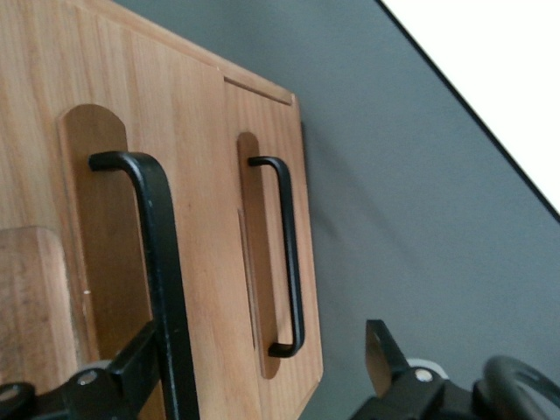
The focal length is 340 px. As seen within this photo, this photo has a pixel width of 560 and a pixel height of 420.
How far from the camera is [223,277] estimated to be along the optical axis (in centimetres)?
22.7

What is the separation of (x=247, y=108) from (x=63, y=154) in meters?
0.17

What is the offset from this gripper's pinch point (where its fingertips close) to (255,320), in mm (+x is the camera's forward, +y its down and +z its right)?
(105, 32, -13)

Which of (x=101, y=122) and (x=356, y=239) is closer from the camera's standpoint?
(x=101, y=122)

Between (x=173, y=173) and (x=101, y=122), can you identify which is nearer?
(x=101, y=122)

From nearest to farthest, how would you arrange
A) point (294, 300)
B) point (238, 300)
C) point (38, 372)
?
point (38, 372)
point (238, 300)
point (294, 300)

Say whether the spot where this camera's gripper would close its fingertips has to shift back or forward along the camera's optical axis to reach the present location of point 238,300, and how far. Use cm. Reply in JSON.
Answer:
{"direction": "forward", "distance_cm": 8.7}

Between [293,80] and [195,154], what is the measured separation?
0.22 m

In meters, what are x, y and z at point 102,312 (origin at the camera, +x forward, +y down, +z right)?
(0.141, 0.043, -0.076)

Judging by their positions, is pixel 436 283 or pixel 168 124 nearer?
pixel 168 124

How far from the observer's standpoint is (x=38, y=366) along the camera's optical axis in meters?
0.12

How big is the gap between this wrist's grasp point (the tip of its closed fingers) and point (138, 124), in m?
0.12

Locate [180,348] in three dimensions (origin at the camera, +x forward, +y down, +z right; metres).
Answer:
(0.131, 0.054, -0.040)

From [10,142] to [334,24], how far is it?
33.4cm

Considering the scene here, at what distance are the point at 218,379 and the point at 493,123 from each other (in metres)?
0.31

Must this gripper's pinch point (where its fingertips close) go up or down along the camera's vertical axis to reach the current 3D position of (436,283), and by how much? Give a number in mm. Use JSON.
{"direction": "down", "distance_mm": 23}

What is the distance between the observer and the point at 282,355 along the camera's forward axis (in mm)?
275

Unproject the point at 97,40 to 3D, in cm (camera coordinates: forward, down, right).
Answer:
(15.5, -7.9, -8.6)

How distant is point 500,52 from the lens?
0.30 m

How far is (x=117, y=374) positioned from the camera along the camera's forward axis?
0.347 feet

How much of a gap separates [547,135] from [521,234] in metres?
0.09

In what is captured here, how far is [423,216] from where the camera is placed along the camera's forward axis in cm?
34.5

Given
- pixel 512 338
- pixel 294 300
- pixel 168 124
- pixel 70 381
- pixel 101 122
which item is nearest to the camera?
pixel 70 381

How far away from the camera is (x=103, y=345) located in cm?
14.0

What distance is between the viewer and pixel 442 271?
1.127 ft

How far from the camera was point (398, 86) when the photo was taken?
0.34m

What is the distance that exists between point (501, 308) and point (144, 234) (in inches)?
13.42
